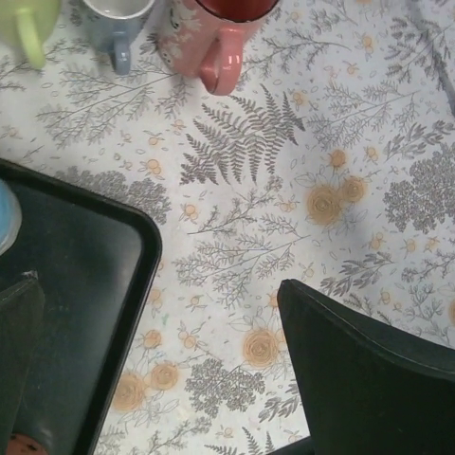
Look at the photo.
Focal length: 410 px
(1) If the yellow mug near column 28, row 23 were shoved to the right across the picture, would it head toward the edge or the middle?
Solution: the middle
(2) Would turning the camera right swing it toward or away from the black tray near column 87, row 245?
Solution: away from
